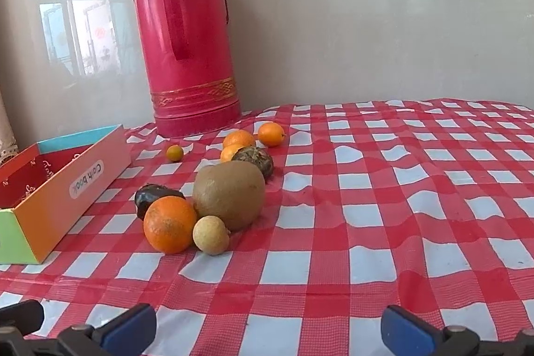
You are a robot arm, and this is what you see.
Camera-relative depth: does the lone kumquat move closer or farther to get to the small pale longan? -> closer
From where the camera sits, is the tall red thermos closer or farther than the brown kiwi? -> farther
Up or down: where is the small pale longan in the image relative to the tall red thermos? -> down
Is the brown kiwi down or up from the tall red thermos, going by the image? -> down
